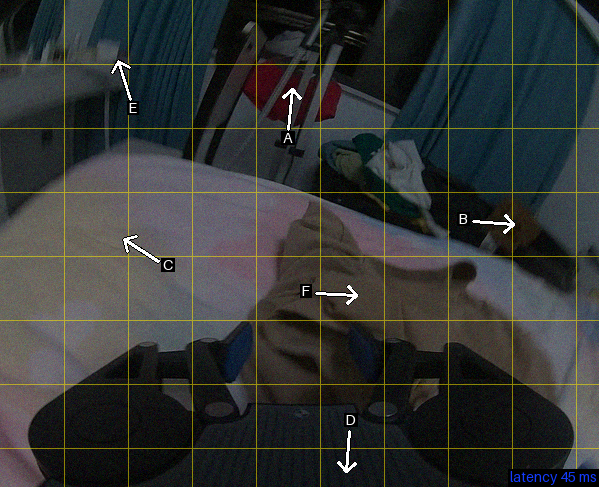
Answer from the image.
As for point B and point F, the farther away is point B.
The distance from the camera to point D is 4.3 cm.
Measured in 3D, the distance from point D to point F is 14.5 cm.
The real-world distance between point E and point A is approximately 93.3 cm.
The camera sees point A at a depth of 91.5 cm.
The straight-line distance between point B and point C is 187.7 cm.
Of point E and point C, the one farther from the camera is point E.
